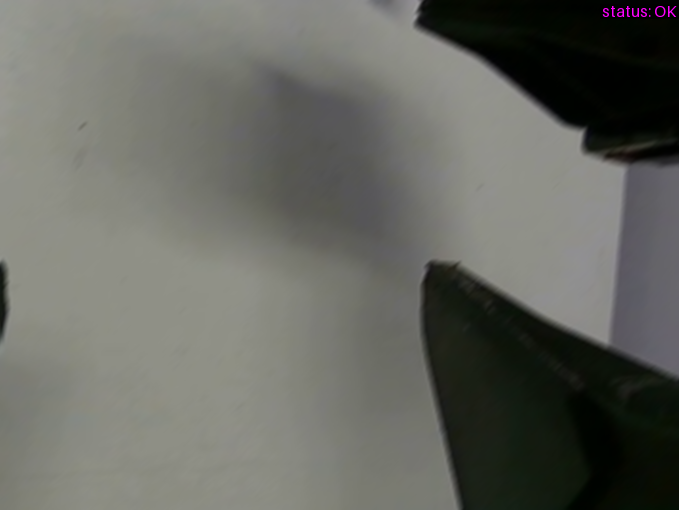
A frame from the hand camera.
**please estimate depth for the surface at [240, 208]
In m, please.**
0.321

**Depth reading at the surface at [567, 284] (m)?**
0.670

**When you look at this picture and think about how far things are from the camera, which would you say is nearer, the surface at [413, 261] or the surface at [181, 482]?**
surface at [181, 482]

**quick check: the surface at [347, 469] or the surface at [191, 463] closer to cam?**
surface at [191, 463]

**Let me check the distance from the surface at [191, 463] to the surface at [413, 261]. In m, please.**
0.192

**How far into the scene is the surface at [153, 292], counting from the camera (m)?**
0.284

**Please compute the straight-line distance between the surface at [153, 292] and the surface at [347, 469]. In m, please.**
0.176

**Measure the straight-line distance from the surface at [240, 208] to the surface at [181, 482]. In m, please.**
0.116

